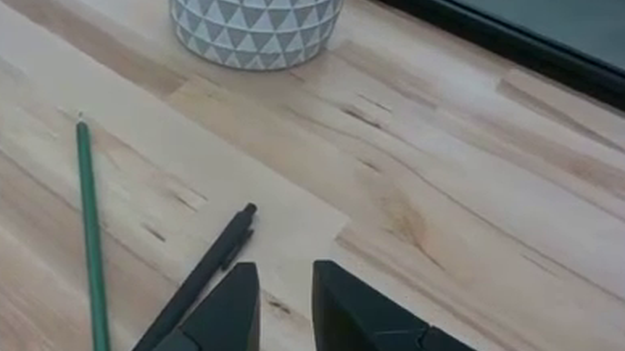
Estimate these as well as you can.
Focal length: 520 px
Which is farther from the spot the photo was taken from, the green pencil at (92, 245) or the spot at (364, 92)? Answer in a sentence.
Between the green pencil at (92, 245) and the spot at (364, 92), the object deeper in the scene is the spot at (364, 92).
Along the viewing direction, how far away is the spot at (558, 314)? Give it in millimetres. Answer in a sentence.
The distance between the lens and the spot at (558, 314) is 297 millimetres.
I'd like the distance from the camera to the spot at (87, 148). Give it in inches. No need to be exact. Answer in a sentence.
The z-distance from the camera to the spot at (87, 148) is 12 inches.
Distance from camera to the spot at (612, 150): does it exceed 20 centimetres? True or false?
true
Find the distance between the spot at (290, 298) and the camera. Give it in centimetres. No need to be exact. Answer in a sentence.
In camera coordinates, the spot at (290, 298) has a depth of 27 centimetres.
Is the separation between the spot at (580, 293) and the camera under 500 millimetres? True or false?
true
